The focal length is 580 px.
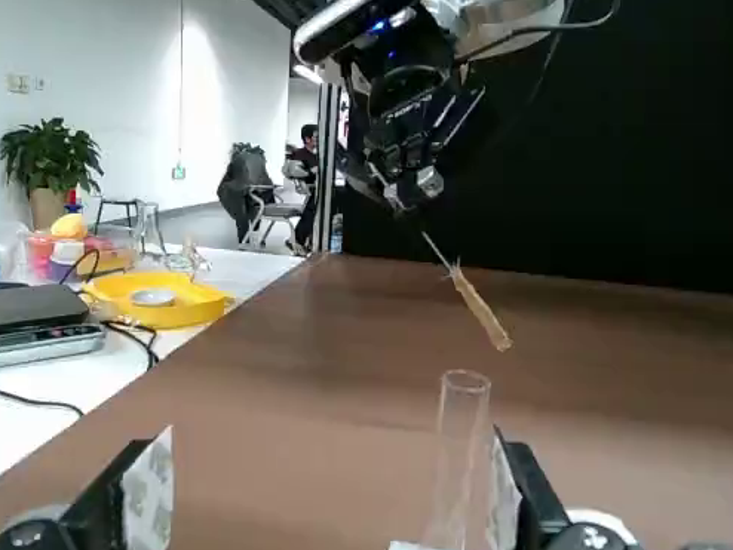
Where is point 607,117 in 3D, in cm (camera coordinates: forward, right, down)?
(126.3, 53.3, -34.8)

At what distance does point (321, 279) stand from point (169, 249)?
296 millimetres

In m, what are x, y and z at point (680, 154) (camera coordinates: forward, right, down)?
(1.249, 0.686, -0.263)

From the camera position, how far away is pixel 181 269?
102.5 centimetres

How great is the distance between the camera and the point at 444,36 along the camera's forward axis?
481mm

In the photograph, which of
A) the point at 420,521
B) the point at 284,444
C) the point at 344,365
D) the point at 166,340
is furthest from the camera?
the point at 166,340

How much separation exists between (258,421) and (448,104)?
1.118 ft

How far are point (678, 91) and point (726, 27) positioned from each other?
151mm

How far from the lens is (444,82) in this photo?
48.0 centimetres

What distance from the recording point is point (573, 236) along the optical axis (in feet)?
4.37

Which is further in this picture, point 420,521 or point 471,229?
point 471,229

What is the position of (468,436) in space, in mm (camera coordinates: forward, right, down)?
(218, 38, 61)

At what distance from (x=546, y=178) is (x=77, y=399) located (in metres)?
1.08

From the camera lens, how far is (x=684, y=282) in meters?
1.30

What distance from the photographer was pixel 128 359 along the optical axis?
2.235 ft

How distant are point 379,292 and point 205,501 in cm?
68.0

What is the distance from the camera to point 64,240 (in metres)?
0.99

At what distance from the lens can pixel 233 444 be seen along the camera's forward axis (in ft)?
1.65

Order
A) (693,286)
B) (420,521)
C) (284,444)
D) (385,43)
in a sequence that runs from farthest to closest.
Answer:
(693,286)
(284,444)
(385,43)
(420,521)

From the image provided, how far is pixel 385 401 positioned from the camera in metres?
0.61

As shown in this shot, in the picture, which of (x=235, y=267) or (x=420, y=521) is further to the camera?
(x=235, y=267)

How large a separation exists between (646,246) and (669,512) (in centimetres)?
97.5

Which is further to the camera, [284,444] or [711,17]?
[711,17]
